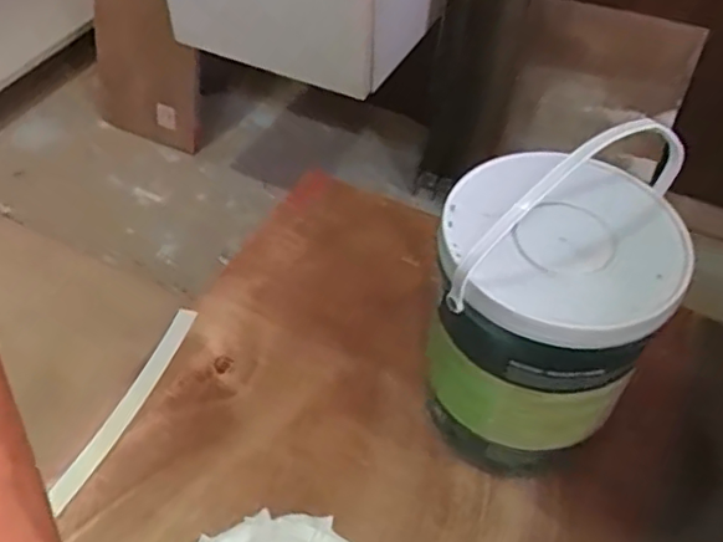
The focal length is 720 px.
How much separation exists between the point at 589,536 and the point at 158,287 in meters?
0.889

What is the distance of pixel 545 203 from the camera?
551mm

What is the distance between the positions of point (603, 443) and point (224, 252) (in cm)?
88.9

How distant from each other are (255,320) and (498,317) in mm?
346

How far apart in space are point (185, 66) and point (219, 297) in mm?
772

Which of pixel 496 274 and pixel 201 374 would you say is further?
pixel 201 374

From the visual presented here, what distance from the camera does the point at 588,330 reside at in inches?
18.11

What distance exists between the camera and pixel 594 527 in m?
0.610

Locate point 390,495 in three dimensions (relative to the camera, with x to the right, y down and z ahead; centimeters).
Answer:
(2.6, 19.8, 63.5)

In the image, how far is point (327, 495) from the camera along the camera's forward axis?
625mm

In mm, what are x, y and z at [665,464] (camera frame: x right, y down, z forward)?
(268, 170, 634)

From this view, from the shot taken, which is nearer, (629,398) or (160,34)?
(629,398)

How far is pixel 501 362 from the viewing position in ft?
1.694

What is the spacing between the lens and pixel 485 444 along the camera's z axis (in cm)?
61.6

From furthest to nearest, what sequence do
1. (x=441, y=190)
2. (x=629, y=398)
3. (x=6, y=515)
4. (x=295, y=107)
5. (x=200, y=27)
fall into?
(x=295, y=107)
(x=441, y=190)
(x=200, y=27)
(x=629, y=398)
(x=6, y=515)

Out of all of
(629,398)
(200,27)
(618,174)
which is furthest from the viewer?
(200,27)

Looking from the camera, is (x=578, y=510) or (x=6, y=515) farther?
(x=578, y=510)

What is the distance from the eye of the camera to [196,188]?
1.538 meters

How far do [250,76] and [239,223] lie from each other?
600 millimetres

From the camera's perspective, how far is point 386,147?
1.745 m

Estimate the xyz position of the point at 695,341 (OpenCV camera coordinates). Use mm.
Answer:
(347, 73, 748)

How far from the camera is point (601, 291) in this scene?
0.482 metres

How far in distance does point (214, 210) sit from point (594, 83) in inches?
30.77
